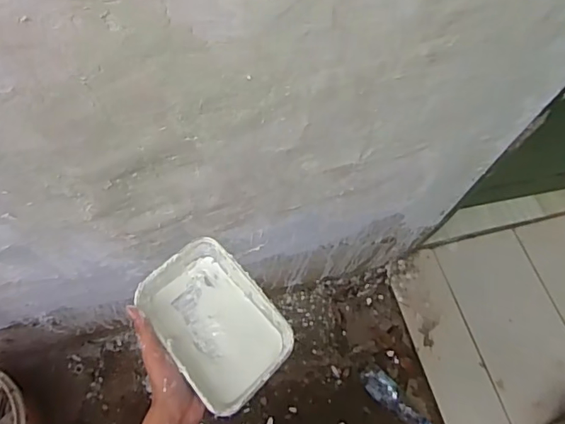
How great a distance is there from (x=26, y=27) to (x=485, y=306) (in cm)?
176.6

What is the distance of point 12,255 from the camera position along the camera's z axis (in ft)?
3.05

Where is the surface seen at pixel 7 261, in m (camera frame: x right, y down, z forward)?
(-0.524, 0.090, 0.936)

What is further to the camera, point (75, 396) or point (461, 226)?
point (461, 226)

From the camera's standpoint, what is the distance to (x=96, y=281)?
1129 millimetres

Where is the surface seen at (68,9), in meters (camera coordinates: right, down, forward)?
(-0.210, -0.199, 0.452)

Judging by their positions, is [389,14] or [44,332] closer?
[389,14]

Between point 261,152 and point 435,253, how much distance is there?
1240mm

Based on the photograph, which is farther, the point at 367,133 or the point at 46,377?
the point at 46,377

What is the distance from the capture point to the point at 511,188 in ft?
6.49

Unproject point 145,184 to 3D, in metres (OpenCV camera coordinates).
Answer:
(-0.231, -0.049, 0.824)

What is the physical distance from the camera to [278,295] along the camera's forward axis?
1.74 meters

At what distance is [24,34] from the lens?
462 millimetres

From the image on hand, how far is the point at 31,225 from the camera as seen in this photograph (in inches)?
32.75

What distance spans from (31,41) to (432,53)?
53.2 centimetres

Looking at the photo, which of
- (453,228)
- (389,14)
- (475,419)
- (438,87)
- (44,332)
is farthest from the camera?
(453,228)

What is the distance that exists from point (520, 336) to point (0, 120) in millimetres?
1758

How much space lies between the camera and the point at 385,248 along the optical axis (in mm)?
1625

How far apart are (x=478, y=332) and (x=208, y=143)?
4.623ft

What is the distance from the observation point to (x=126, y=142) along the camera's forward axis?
690mm

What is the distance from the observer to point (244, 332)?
24.11 inches

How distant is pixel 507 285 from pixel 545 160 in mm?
481

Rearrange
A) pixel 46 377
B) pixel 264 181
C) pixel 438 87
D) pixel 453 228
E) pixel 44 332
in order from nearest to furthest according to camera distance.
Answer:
pixel 438 87
pixel 264 181
pixel 44 332
pixel 46 377
pixel 453 228
